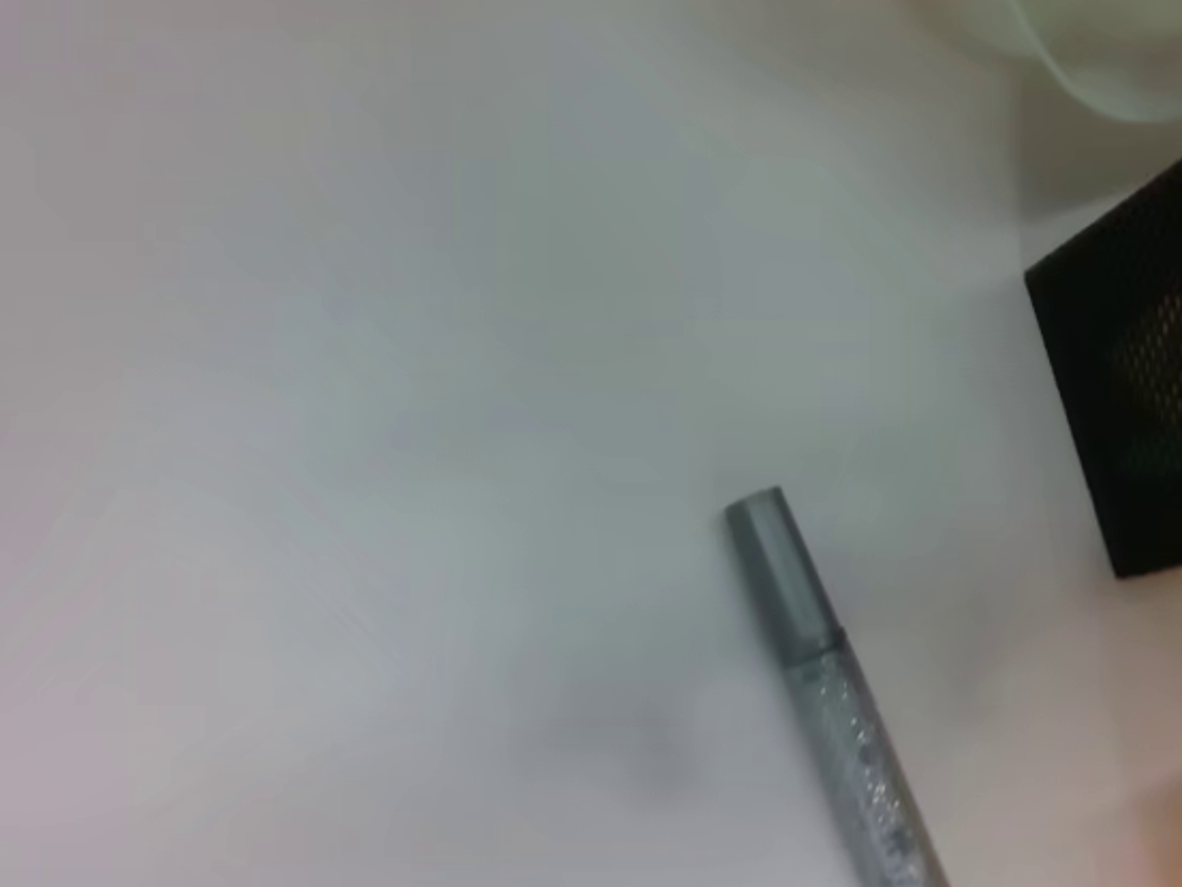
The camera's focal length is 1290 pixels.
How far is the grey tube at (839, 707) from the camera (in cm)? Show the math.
True size ~ 1.5 cm
Edges: (798, 724), (871, 694)
Size in pixels = sqrt((871 - 798)**2 + (724 - 694)**2) = 79 px
Distance from the camera = focal length * true size / size in pixels = 1290 * 1.5 / 79 = 24.5 cm
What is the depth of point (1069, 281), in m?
0.275
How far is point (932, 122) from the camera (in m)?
0.296
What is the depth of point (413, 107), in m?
0.266
